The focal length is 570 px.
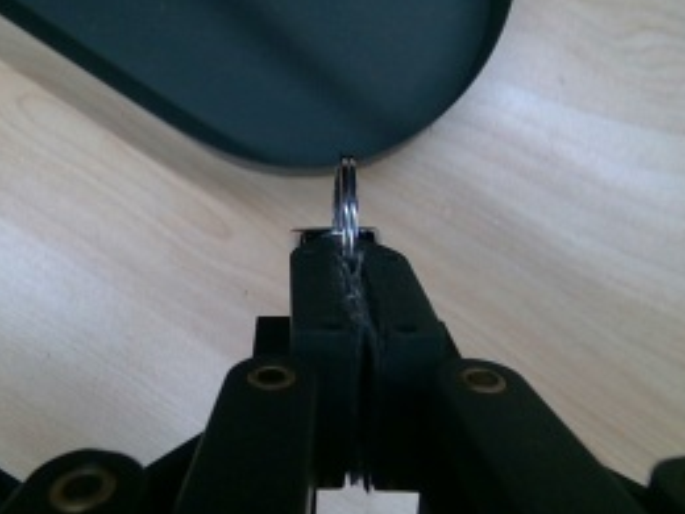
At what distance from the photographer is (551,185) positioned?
9.46 inches

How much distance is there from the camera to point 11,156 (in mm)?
227

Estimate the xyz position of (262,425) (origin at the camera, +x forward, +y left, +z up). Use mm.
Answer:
(65, 9, -19)

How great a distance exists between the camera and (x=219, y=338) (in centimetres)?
23.3

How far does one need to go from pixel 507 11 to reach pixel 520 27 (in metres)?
0.012

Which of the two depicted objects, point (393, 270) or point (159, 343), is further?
point (159, 343)

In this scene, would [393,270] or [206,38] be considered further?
[206,38]

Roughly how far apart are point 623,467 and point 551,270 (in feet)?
0.287

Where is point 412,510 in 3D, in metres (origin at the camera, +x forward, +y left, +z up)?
(0.237, -0.028, -0.105)

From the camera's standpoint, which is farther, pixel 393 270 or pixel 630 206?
pixel 630 206

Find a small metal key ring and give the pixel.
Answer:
(346, 196)

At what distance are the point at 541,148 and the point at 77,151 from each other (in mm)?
190

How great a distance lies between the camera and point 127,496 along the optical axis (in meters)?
0.055

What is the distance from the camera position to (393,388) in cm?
8.1

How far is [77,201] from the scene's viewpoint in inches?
9.00

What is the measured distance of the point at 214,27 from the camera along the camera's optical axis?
23.2 cm

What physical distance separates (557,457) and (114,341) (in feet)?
0.673

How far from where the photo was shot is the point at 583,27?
24.1cm
